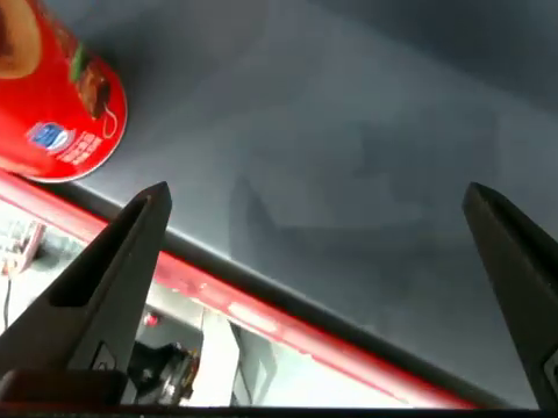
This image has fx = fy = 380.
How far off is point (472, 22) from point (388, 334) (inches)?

~6.6 inches

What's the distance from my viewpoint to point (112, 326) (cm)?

~8.5 centimeters

